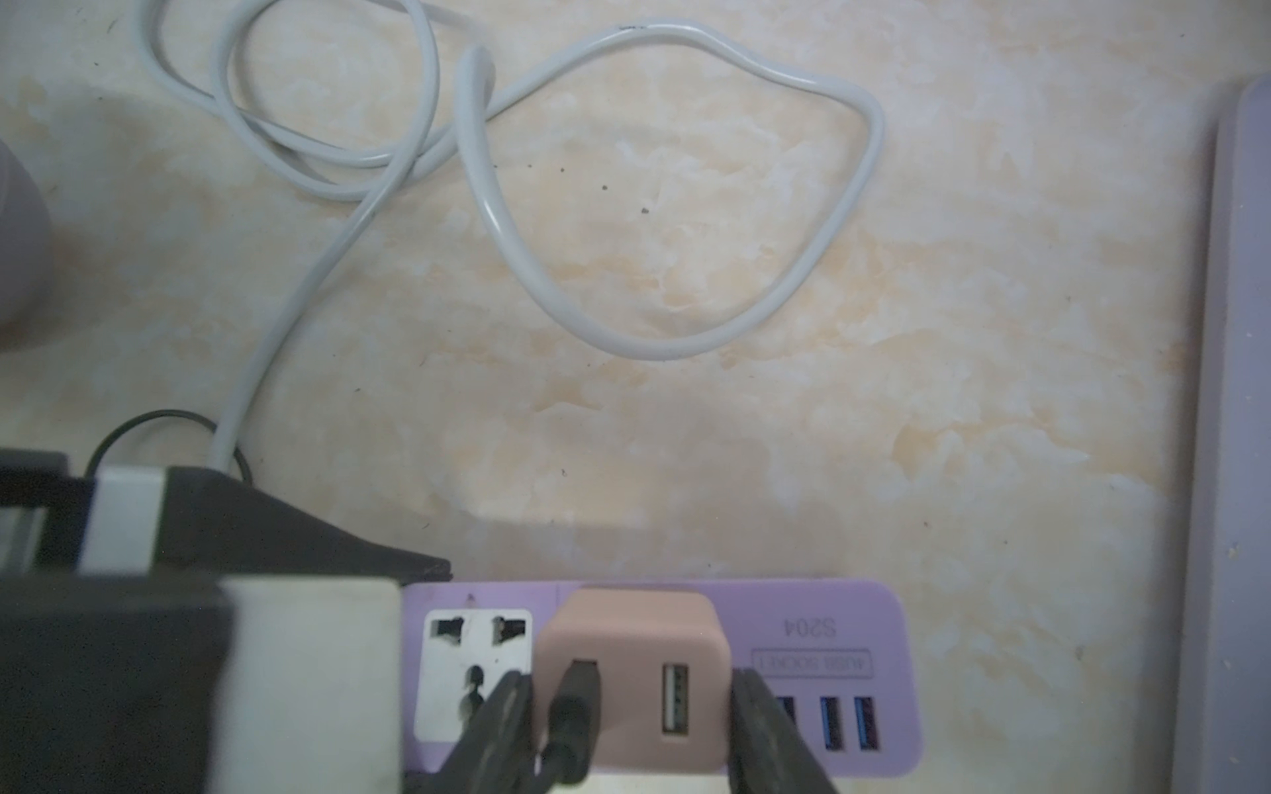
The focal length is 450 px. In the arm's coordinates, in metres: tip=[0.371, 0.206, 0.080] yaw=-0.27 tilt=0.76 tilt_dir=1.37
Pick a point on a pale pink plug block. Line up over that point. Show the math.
Pale pink plug block: pixel (633, 640)
Where the gripper would land: (632, 669)
Error right in the picture ≈ 0.000 m
Error up in the picture ≈ 0.007 m
Picture right, in the arm's axes = (cos(yaw), sin(yaw)) = (cos(-0.27), sin(-0.27)) = (0.964, -0.267)
Picture up, in the arm's axes = (-sin(yaw), cos(yaw)) = (0.267, 0.964)
Move = error right × picture right + error up × picture up = 0.000 × (0.964, -0.267) + 0.007 × (0.267, 0.964) = (0.002, 0.007) m
New position = tip + move = (0.371, 0.206) + (0.002, 0.007) = (0.373, 0.213) m
Length of the move = √(0.002² + 0.007²) = 0.007 m
Lined up before moving (within 0.02 m)? 0.007 < 0.02, so yes
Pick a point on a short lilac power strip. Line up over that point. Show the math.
Short lilac power strip: pixel (826, 660)
Where the gripper would land: (632, 669)
Error right in the picture ≈ 0.049 m
Error up in the picture ≈ -0.002 m
Picture right, in the arm's axes = (cos(yaw), sin(yaw)) = (cos(-0.27), sin(-0.27)) = (0.964, -0.267)
Picture up, in the arm's axes = (-sin(yaw), cos(yaw)) = (0.267, 0.964)
Move = error right × picture right + error up × picture up = 0.049 × (0.964, -0.267) + (-0.002) × (0.267, 0.964) = (0.047, -0.015) m
New position = tip + move = (0.371, 0.206) + (0.047, -0.015) = (0.418, 0.191) m
Length of the move = √(0.047² + (-0.015)²) = 0.049 m
Lined up before moving (within 0.02 m)? 0.049 ≥ 0.02, so no
